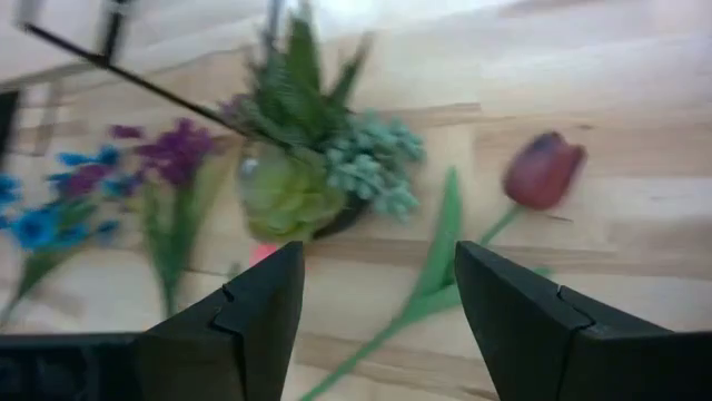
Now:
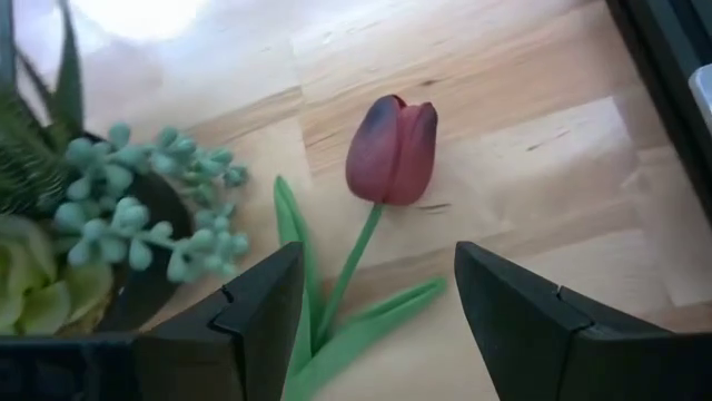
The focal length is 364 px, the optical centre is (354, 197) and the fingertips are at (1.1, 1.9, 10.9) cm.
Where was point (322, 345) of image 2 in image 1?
[448, 284]
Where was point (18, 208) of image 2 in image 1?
[310, 144]
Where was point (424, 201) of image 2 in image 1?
[552, 212]
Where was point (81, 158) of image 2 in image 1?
[349, 125]
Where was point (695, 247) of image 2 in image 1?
out of view
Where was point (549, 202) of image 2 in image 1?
[657, 241]
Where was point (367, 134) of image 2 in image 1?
[530, 155]
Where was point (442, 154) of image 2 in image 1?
[579, 183]
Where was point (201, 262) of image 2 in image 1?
[395, 206]
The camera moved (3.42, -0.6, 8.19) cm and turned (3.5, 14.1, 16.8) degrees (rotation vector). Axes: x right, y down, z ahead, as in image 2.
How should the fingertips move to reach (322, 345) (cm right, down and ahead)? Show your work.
Same point in image 1: (448, 284)
Lens distortion: small
Without the rotation = (448, 284) rotated by (-3.5, -14.1, -16.8) degrees = (382, 286)
Parallax in x = 382 − 322 = 60 px
Pixels from centre = 382 − 354 = 28 px
Depth = (focal length × move right − pixels from centre × move ahead) ÷ parallax = (364 × 3.42 − 28 × 8.19) ÷ 60 = (1244.88 − 229.32) ÷ 60 = 1015.56 ÷ 60 = 16.9 cm
Right of the camera = (x − centre x) × depth ÷ focal length = (322 − 354) × 16.9 ÷ 364 = -1.5 cm
Down from the camera = (y − centre y) × depth ÷ focal length = (345 − 197) × 16.9 ÷ 364 = 6.9 cm
Offset = (right, down, depth) − fingertips = (-1.5, 6.9, 16.9) − (1.1, 1.9, 10.9) = (-2.6, 5.0, 6.0) cm
Is that point where the fingertips would close? no
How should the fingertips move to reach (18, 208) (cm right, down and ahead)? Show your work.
Same point in image 1: (310, 144)
Lens distortion: small
Without the rotation = (310, 144) rotated by (-3.5, -14.1, -16.8) degrees = (205, 193)
Parallax in x = 205 − 18 = 187 px
Pixels from centre = 205 − 354 = -149 px
Depth = (focal length × move right − pixels from centre × move ahead) ÷ parallax = (364 × 3.42 − (-149) × 8.19) ÷ 187 = (1244.88 − (-1220.31)) ÷ 187 = 2465.19 ÷ 187 = 13.2 cm
Right of the camera ≈ -12.4 cm
Down from the camera ≈ 0.4 cm
Offset = (right, down, depth) − fingertips = (-12.4, 0.4, 13.2) − (1.1, 1.9, 10.9) = (-13.5, -1.5, 2.3) cm
Is that point where the fingertips would close? no
